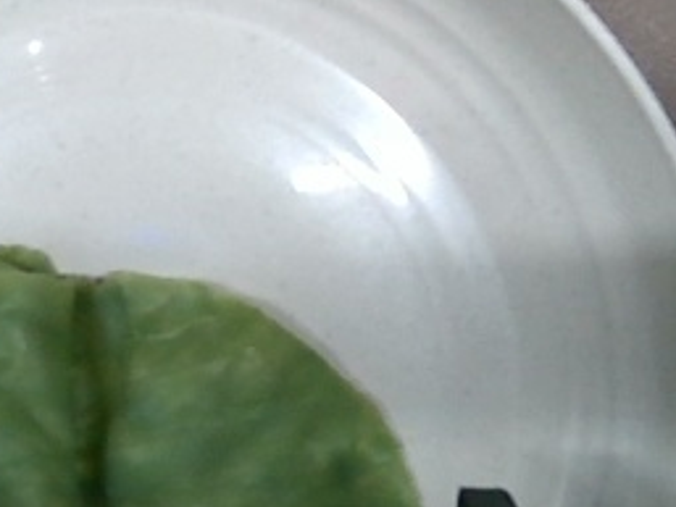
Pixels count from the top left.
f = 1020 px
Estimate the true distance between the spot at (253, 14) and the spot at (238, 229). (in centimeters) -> 3.9
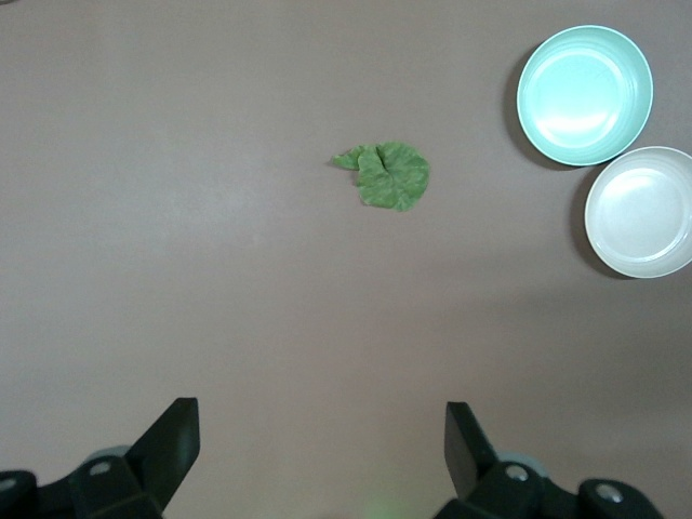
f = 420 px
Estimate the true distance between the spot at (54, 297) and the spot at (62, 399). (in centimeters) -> 17.3
